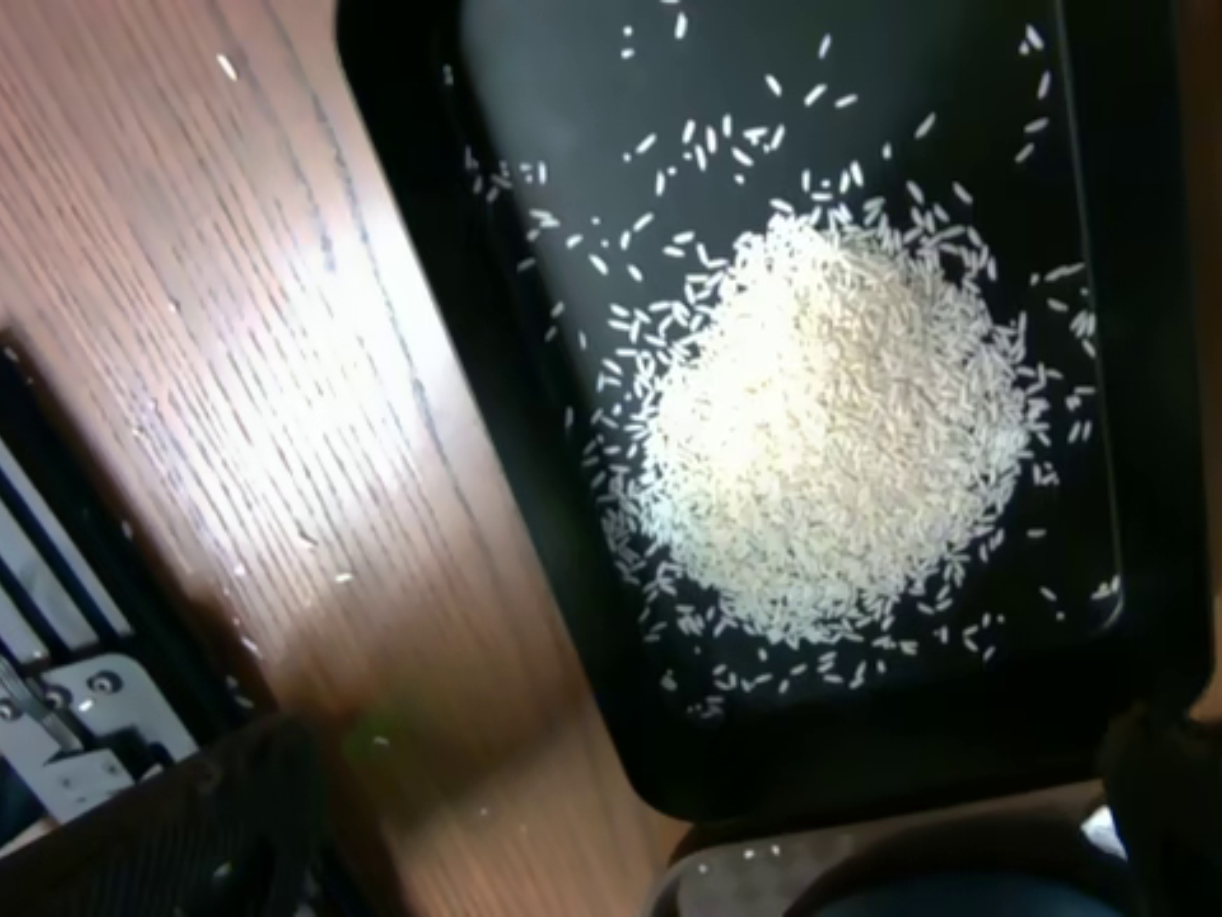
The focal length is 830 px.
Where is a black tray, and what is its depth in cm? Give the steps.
Position in the image: (495, 80)
Edges: (485, 416), (1191, 372)
Span in pixels = sqrt((1191 - 485)^2 + (416 - 372)^2) = 707 px
Real span: about 19.7 cm
Depth = focal length * real span / span in pixels = 830 * 19.7 / 707 = 23.1 cm
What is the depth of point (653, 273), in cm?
24.6
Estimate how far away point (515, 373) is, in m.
0.25
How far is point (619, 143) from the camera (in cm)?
23.2
